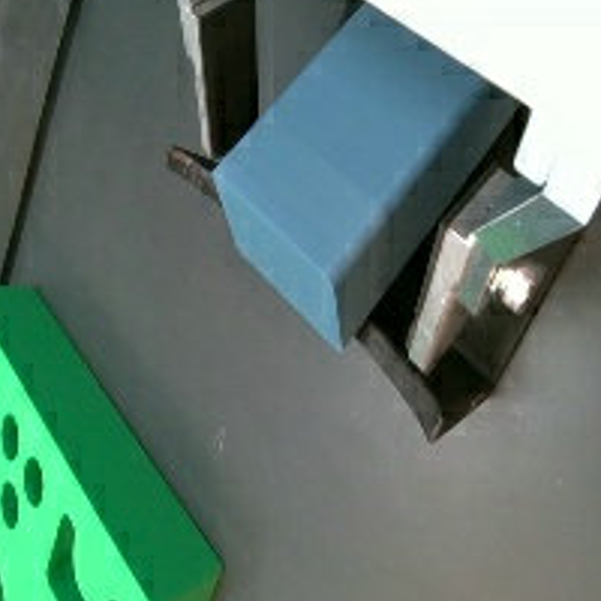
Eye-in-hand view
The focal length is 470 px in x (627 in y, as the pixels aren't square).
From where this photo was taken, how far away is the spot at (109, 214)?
311 millimeters
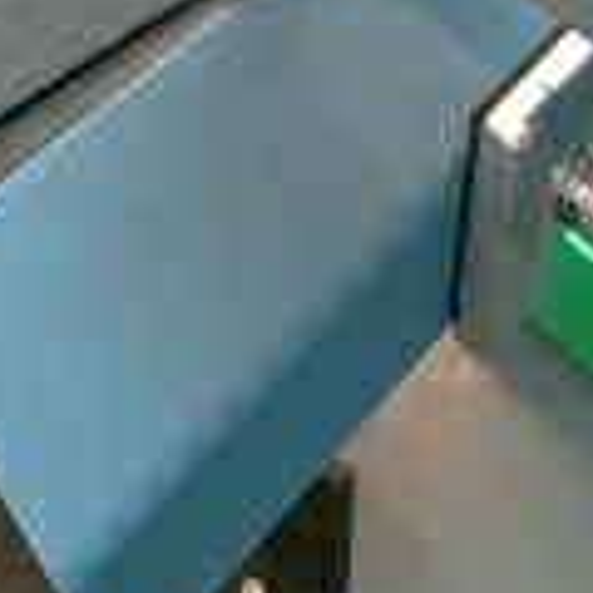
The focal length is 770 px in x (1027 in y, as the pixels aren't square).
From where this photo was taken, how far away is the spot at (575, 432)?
347 millimeters
